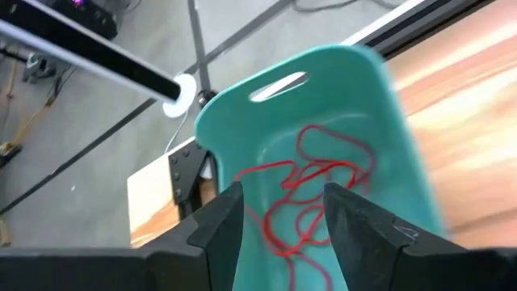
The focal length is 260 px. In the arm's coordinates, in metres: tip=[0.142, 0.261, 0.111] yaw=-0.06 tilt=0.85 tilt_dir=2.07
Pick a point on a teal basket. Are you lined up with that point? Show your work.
Teal basket: pixel (345, 100)
Spot straight below the gripper: (352, 215)
Gap right in the image: about 0.010 m, ignoring height (the point only appears left of the landing spot because of the viewpoint)
Gap up in the image: about 0.086 m
Image right, in the arm's axes = (cos(yaw), sin(yaw)) = (cos(-0.06), sin(-0.06)) = (0.998, -0.060)
Image up, in the arm's axes = (-sin(yaw), cos(yaw)) = (0.060, 0.998)
Move = gap right * image right + gap up * image up = 0.010 * (0.998, -0.060) + 0.086 * (0.060, 0.998) = (0.015, 0.085) m
Target = tip + move = (0.142, 0.261) + (0.015, 0.085) = (0.157, 0.346) m
Distance to move = sqrt(0.015^2 + 0.085^2) = 0.086 m
Lined up (within 0.02 m)? 0.086 >= 0.02, so no
